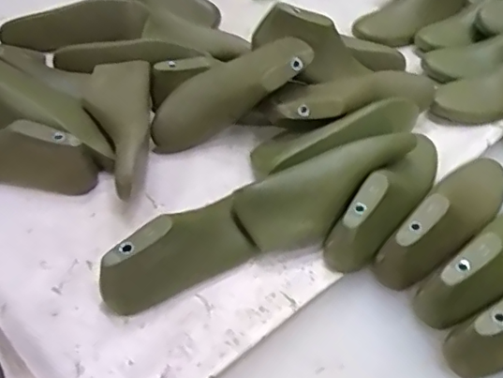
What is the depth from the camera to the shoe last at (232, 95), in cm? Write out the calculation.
Edge pixels: (153, 142), (307, 43)
Physical size across the line of sight ≈ 28.4 cm
Size in the image = √((307 - 153)² + (142 - 43)²) = 183 px
Focal length ≈ 530 px
Depth = focal length × physical size / size in the image = 530 × 28.4 / 183 = 82.3 cm
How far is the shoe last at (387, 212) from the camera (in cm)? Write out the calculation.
Edge pixels: (432, 142), (329, 267)
Physical size across the line of sight ≈ 22.7 cm
Size in the image = √((432 - 329)² + (267 - 142)²) = 162 px
Depth = focal length × physical size / size in the image = 530 × 22.7 / 162 = 74.3 cm
